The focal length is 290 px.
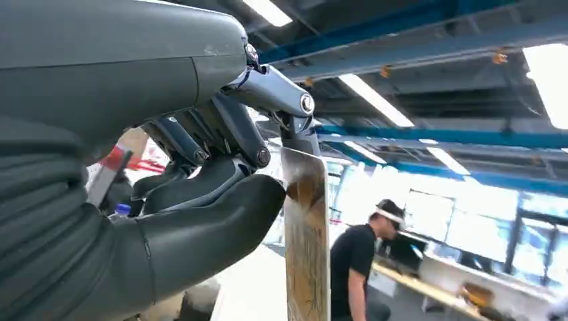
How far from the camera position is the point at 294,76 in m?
3.484

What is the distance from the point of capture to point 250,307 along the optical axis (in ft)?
1.239

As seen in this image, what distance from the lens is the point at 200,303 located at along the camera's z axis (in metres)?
0.508
